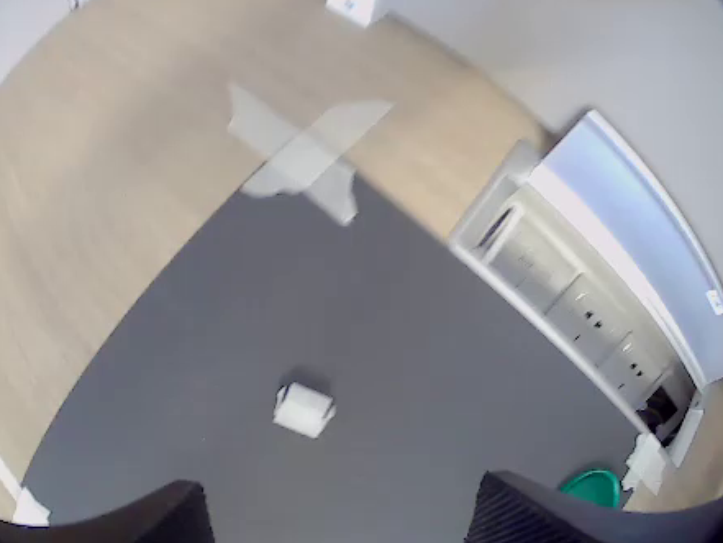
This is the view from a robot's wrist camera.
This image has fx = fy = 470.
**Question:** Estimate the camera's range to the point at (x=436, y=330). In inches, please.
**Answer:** approx. 10.6 inches

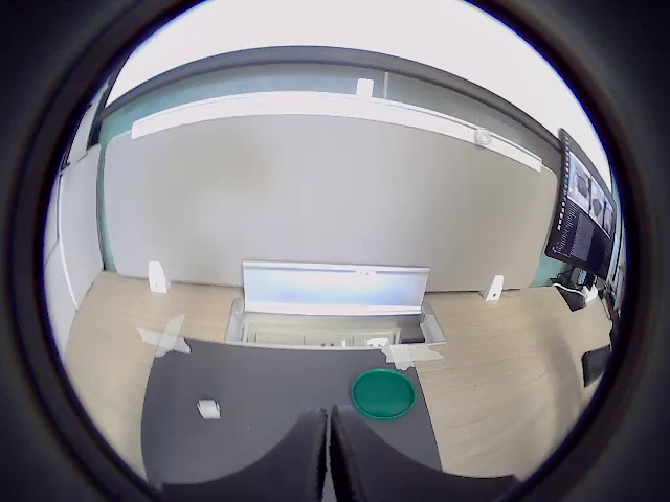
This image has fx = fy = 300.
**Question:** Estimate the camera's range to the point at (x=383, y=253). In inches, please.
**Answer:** approx. 19.0 inches

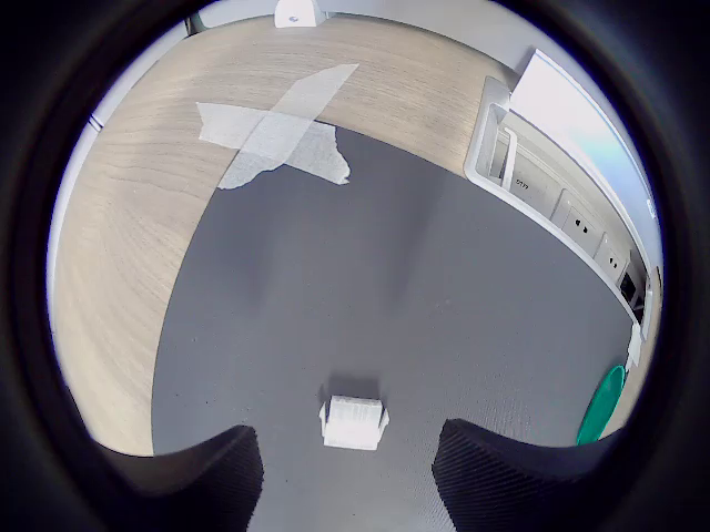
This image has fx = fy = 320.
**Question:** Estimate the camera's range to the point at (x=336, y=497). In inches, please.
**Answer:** approx. 5.0 inches

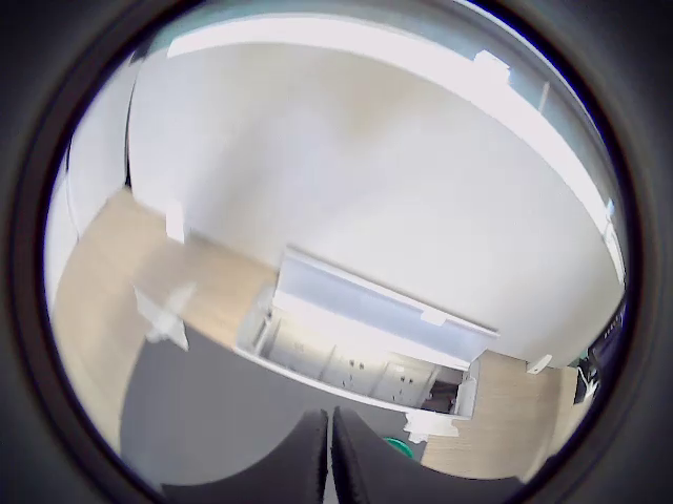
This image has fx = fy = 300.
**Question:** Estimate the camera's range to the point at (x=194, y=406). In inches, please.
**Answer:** approx. 10.1 inches

